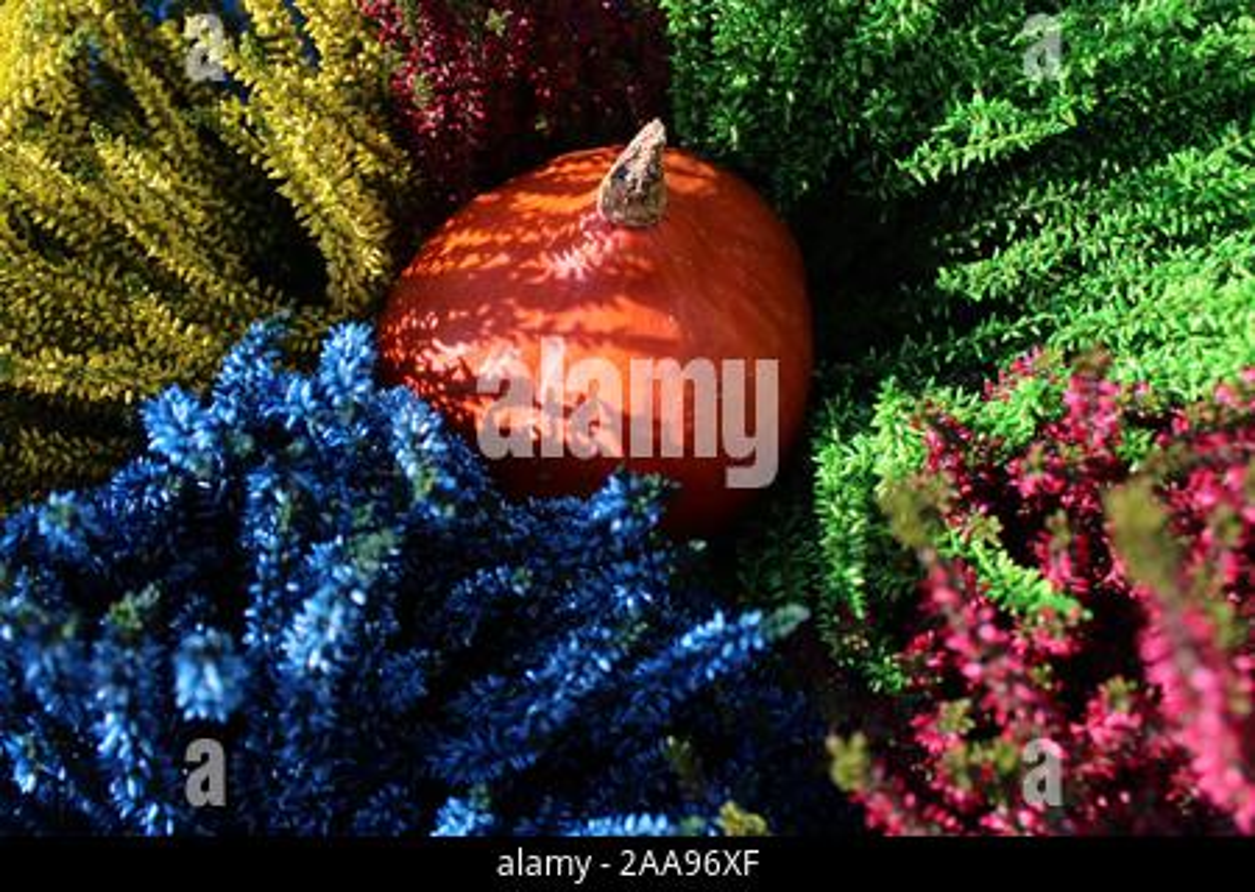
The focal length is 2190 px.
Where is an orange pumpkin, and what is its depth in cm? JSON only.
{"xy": [609, 319], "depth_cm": 85.4}
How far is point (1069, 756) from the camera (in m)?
0.725
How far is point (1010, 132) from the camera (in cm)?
86.3
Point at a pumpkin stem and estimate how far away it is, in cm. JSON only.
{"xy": [637, 182], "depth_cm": 84.0}
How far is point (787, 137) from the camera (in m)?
0.912
